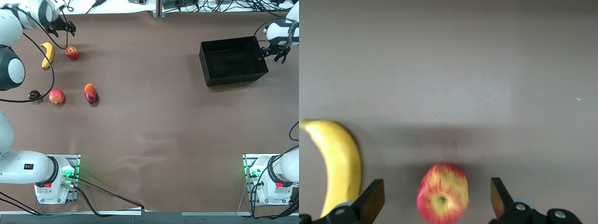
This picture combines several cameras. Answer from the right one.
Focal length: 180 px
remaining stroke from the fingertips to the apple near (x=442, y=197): 6.5 centimeters.
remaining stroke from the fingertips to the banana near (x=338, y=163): 8.0 centimeters.
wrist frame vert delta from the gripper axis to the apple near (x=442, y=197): 5.3 centimeters down.
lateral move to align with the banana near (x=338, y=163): 14.2 centimeters to the left.
